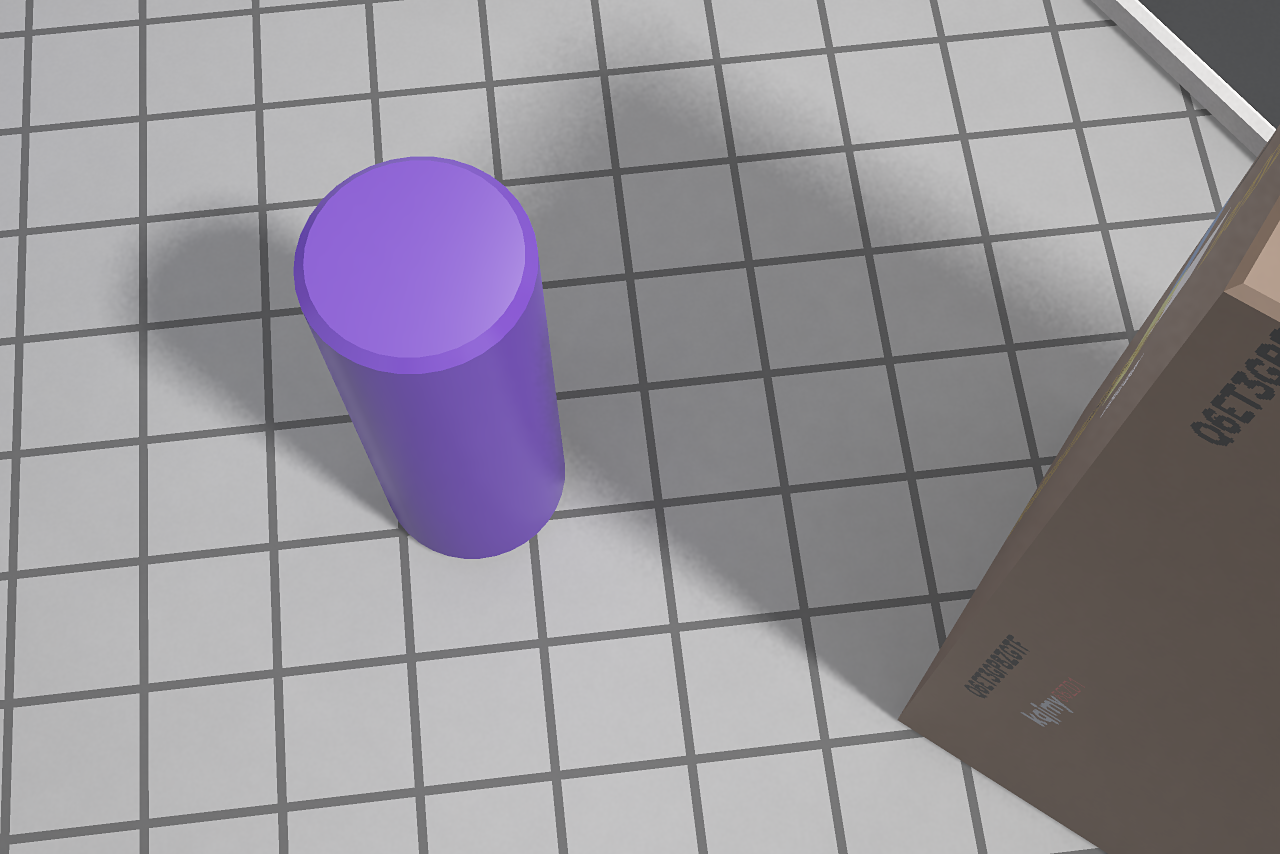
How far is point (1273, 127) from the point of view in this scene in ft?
0.914

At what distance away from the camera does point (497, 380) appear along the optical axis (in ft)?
0.648

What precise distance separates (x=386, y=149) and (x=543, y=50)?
3.5cm

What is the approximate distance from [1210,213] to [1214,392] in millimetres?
175

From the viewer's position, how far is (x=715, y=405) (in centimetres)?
26.8

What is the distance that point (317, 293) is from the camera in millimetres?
189

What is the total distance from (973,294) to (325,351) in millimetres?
127

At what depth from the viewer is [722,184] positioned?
11.17 inches

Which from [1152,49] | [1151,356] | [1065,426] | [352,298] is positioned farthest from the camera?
[1152,49]

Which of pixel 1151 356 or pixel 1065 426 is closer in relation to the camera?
pixel 1151 356

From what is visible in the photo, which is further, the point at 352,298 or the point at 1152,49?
the point at 1152,49

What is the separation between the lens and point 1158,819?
212 millimetres

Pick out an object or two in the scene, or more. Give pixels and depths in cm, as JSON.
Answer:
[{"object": "cylinder", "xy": [439, 348], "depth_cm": 18.7}]

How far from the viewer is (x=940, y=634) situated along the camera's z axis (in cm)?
25.3

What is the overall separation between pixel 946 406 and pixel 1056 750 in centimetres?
7.2

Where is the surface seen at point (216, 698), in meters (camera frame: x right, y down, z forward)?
(-0.066, 0.043, 0.250)

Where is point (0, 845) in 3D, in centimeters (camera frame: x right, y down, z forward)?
(-9.7, 6.3, 24.1)

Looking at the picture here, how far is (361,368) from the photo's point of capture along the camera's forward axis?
0.619 feet
